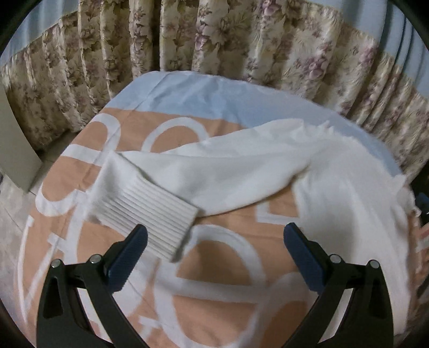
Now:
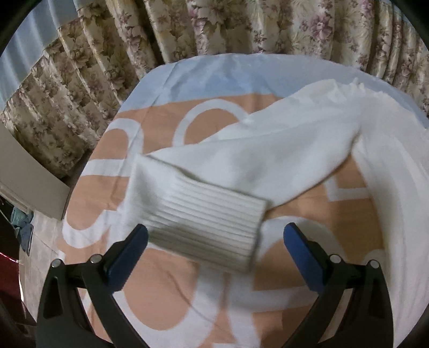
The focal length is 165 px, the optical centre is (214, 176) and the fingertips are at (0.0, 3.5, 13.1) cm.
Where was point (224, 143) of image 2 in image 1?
[180, 157]
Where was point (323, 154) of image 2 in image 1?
[258, 182]
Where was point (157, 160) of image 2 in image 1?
[125, 159]
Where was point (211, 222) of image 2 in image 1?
[154, 215]
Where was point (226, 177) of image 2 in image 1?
[173, 184]
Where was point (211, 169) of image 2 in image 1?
[163, 175]
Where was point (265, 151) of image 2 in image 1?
[210, 170]
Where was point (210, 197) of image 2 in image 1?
[157, 197]
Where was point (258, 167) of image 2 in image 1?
[200, 182]
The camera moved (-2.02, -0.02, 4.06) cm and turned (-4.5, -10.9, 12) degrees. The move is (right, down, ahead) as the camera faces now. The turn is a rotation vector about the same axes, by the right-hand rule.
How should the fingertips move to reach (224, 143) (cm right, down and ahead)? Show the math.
Same point in image 1: (180, 157)
Lens distortion: too large to triangulate
Estimated depth: about 16.2 cm
Right of the camera = (x - centre x) * depth / focal length = (224 - 214) * 16.2 / 165 = 1.0 cm
Down from the camera = (y - centre y) * depth / focal length = (143 - 176) * 16.2 / 165 = -3.2 cm
Offset = (right, down, depth) - fingertips = (1.0, -3.2, 16.2) - (0.0, 3.5, 13.1) = (1.0, -6.7, 3.1) cm
Would the fingertips close on that exact spot? no
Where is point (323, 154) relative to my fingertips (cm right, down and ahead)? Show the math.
Same point in image 1: (258, 182)
Lens distortion: too large to triangulate
Estimated depth: about 14.1 cm
Right of the camera: about 11.1 cm
Down from the camera: about -2.2 cm
Offset = (right, down, depth) - fingertips = (11.1, -2.2, 14.1) - (0.0, 3.5, 13.1) = (11.1, -5.7, 1.0) cm
Would the fingertips close on that exact spot? no
